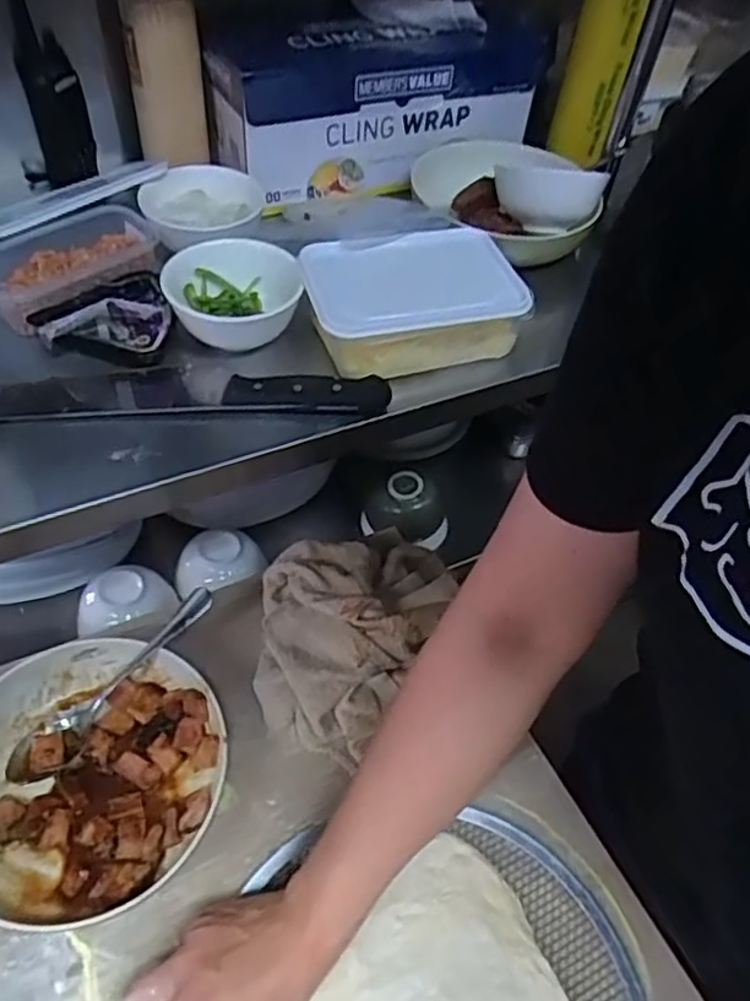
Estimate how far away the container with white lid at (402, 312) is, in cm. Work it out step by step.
Endpoints: (314, 322), (533, 294)
Physical span ≈ 19.3 cm
Span in the image = √((533 − 314)² + (322 − 294)²) = 221 px
Focal length ≈ 710 px
Depth = focal length × physical span / span in the image = 710 × 19.3 / 221 = 62.0 cm
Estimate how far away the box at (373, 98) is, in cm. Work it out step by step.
Endpoints: (205, 91), (544, 69)
Physical span ≈ 37.8 cm
Span in the image = √((544 − 205)² + (91 − 69)²) = 340 px
Depth = focal length × physical span / span in the image = 710 × 37.8 / 340 = 78.9 cm
